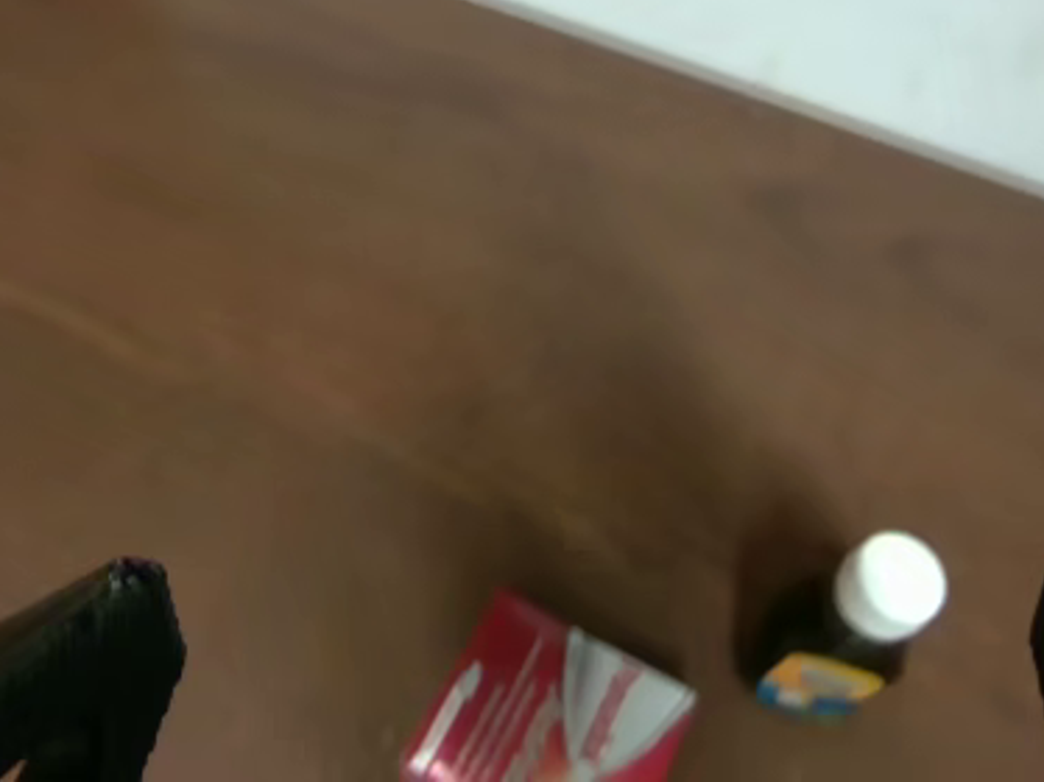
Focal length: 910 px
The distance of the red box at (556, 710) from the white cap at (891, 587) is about 13 cm.
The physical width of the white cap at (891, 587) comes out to 4 cm.
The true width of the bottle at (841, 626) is 4 cm.
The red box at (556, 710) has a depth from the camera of 33 cm.
